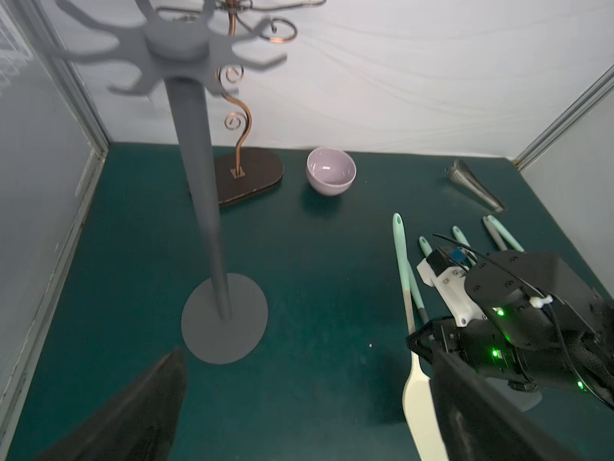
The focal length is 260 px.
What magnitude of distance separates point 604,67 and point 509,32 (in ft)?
1.048

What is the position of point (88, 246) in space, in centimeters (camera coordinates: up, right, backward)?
(-2.6, -38.4, -45.5)

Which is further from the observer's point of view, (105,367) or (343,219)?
(343,219)

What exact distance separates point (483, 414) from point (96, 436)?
95 millimetres

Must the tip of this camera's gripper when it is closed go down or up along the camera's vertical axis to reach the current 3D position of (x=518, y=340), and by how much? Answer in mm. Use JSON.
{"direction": "down", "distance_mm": 35}

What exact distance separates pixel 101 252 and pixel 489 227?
83.7cm

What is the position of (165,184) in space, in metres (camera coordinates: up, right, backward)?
(0.091, -0.299, -0.542)

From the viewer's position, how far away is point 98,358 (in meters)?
0.380

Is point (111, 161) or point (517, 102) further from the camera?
point (517, 102)

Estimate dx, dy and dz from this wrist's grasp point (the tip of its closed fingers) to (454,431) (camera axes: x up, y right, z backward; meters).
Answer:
(-0.012, 0.047, 0.013)

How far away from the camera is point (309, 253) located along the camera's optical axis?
0.524 m

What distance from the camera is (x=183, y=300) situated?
17.28 inches

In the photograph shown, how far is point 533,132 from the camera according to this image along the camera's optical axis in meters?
0.752

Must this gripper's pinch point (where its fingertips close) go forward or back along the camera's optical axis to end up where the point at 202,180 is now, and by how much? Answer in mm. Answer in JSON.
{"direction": "forward", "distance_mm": 78}

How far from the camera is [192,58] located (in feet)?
0.359

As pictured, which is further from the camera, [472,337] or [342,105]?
[342,105]

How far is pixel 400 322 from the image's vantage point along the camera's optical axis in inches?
19.11

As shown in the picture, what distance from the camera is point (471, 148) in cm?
77.1

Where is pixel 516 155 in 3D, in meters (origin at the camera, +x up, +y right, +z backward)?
(0.227, 0.679, -0.827)

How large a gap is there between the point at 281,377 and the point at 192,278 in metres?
0.218

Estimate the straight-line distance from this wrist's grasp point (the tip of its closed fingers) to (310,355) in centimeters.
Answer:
36.5

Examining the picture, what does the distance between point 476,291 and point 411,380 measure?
0.181 meters

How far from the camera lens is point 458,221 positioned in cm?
63.7

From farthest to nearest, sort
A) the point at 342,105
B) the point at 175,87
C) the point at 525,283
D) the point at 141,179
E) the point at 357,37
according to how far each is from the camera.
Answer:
the point at 342,105 > the point at 141,179 > the point at 357,37 > the point at 525,283 > the point at 175,87

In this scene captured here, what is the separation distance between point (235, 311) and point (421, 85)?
604mm

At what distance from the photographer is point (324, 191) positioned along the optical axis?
0.561 meters

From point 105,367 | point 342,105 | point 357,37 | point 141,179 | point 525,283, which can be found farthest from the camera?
point 342,105
